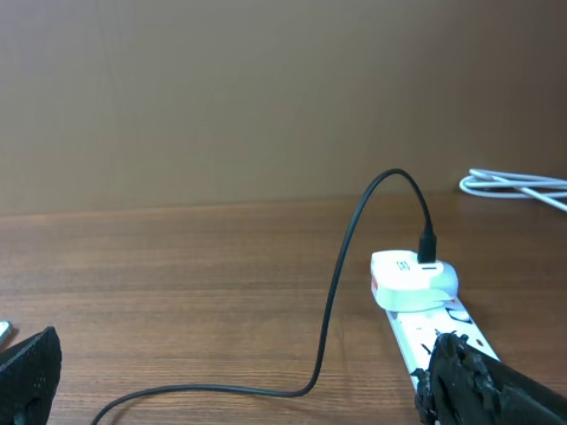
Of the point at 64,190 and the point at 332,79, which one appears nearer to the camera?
the point at 332,79

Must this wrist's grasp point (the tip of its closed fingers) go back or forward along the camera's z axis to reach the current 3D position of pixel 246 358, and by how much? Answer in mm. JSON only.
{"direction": "forward", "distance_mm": 233}

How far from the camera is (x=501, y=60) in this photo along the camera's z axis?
566 millimetres

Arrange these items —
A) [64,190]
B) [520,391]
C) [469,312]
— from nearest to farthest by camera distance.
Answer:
[520,391] < [469,312] < [64,190]

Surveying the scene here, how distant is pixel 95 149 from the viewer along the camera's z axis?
580 millimetres

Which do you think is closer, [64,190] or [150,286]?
[150,286]

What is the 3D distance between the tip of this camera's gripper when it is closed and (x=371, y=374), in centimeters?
25.1

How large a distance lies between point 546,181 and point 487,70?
19.4cm

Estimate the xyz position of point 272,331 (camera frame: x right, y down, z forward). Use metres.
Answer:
(-0.011, 0.110, 0.357)

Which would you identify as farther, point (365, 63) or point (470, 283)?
point (365, 63)

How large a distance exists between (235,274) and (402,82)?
1.204 ft

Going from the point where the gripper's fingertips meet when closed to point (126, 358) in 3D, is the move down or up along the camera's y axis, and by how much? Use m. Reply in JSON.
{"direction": "down", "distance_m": 0.095}

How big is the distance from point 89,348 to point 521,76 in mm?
655

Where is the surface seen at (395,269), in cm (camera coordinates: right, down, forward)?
(9.7, 5.0, 34.7)

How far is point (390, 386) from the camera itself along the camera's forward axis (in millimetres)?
303

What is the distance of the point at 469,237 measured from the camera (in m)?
0.499

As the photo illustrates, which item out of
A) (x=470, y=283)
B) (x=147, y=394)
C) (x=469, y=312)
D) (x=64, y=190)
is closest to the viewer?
(x=147, y=394)

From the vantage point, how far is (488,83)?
22.77 inches

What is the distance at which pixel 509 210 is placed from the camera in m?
0.562

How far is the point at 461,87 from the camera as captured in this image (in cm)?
57.9

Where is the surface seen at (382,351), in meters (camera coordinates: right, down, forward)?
(0.083, 0.118, 0.334)

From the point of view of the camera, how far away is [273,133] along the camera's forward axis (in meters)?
0.589

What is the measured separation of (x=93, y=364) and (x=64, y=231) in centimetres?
30.2

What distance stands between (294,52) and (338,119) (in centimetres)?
11.7

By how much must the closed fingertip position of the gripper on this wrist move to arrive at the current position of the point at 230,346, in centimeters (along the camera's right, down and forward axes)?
(-3.8, 8.5, 24.6)

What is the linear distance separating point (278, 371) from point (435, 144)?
44.7 cm

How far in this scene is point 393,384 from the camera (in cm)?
30.5
